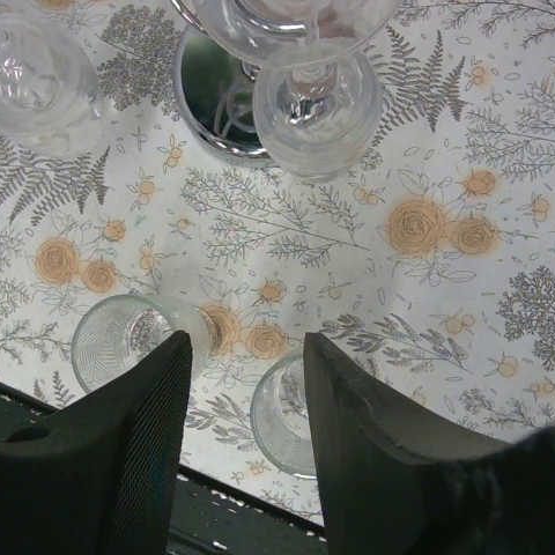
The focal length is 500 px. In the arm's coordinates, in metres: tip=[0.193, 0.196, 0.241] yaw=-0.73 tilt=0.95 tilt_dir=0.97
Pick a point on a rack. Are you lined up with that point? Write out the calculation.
Rack: at (212, 87)
Going straight down, the gripper lands at: (305, 327)
Error right in the picture ≈ -0.068 m
Error up in the picture ≈ 0.187 m
Picture right, in the arm's axes = (cos(yaw), sin(yaw)) = (cos(-0.73), sin(-0.73)) = (0.745, -0.667)
Picture up, in the arm's axes = (-sin(yaw), cos(yaw)) = (0.667, 0.745)
Move = error right × picture right + error up × picture up = -0.068 × (0.745, -0.667) + 0.187 × (0.667, 0.745) = (0.074, 0.185) m
Goal = tip + move = (0.193, 0.196) + (0.074, 0.185) = (0.267, 0.381) m
Length of the move = √(0.074² + 0.185²) = 0.199 m
Lined up (within 0.02 m)? 0.199 ≥ 0.02, so no
